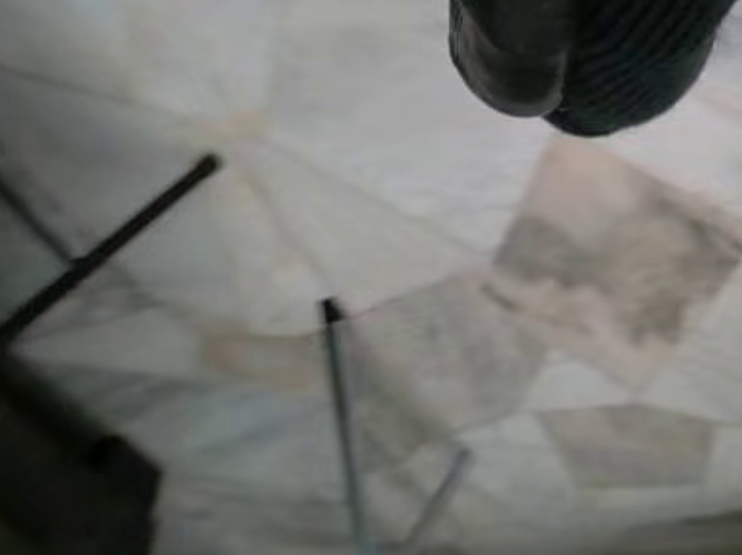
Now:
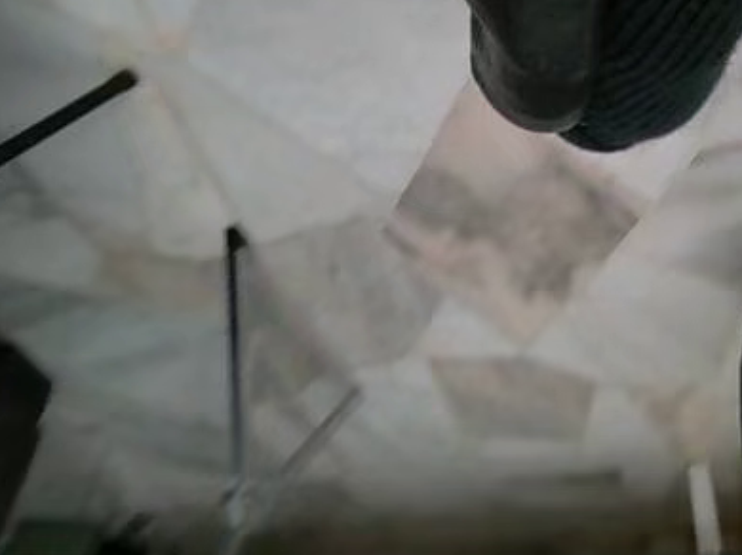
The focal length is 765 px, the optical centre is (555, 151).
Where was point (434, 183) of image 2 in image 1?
[532, 234]
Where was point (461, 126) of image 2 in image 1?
[554, 173]
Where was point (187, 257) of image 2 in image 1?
[284, 334]
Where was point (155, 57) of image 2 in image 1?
[235, 139]
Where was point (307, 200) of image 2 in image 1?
[400, 265]
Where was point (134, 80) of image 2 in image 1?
[216, 164]
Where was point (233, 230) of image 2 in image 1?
[328, 303]
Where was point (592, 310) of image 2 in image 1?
[706, 348]
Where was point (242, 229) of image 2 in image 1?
[337, 300]
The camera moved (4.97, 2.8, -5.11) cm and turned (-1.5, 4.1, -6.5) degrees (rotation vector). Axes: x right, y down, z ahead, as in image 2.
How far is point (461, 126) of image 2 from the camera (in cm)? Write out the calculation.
Match in image 1: (554, 173)
Lens distortion: small
With the camera's turn undone = (554, 173) rotated by (1.5, -4.1, 6.5) degrees = (498, 150)
Parallax in x = 498 - 461 = 37 px
Pixels from centre = 498 - 555 = -57 px
Depth = (focal length * move right - pixels from centre * move ahead) / parallax = (765 * 4.97 - (-57) * (-5.11)) / 37 = (3802.05 - 291.27) / 37 = 3510.78 / 37 = 94.9 cm
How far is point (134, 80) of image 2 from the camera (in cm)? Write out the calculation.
Match in image 1: (216, 164)
Lens distortion: small
With the camera's turn undone = (216, 164) rotated by (1.5, -4.1, 6.5) degrees = (150, 101)
Parallax in y = 101 - 80 = 21 px
Pixels from centre = 101 - 151 = -50 px
Depth = (focal length * move down - pixels from centre * move ahead) / parallax = (765 * 2.8 - (-50) * (-5.11)) / 21 = (2142 - 255.5) / 21 = 1886.5 / 21 = 89.8 cm
